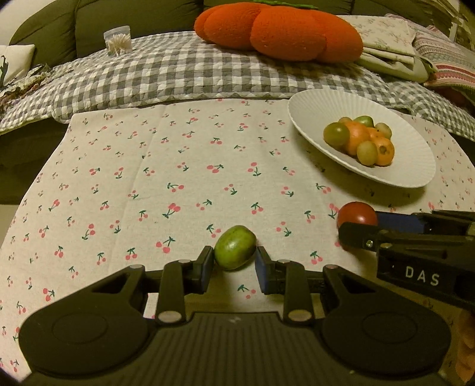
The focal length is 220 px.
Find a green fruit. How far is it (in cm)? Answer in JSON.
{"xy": [235, 251], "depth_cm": 14.3}
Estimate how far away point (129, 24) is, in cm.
56.9
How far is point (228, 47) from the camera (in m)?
0.338
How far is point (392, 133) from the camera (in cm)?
24.2
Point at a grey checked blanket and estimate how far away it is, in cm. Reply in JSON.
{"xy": [193, 74], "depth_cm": 31.2}
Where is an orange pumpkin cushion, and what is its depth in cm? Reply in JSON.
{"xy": [282, 30], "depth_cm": 26.4}
